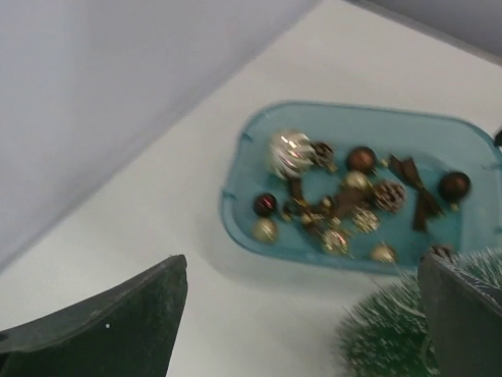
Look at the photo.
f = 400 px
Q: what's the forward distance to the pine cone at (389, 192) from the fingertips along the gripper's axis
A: Approximately 0.305 metres
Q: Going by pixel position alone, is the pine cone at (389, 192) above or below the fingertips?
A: Above
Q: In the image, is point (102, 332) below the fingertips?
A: Yes
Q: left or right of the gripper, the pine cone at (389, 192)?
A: Right
